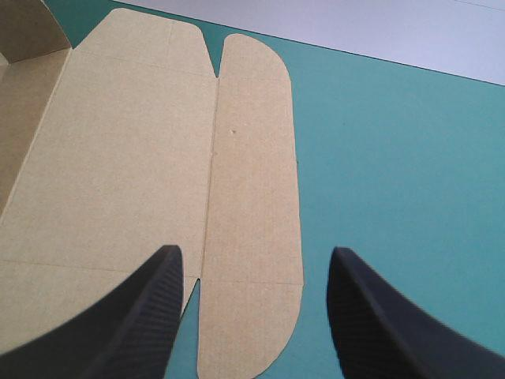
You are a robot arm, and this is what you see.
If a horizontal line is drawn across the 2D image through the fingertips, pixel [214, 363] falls below it.
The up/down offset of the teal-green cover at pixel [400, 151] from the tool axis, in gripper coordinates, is 7 centimeters down.
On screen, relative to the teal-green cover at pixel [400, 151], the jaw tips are lower.
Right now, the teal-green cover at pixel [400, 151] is 40 centimeters from the gripper tips.
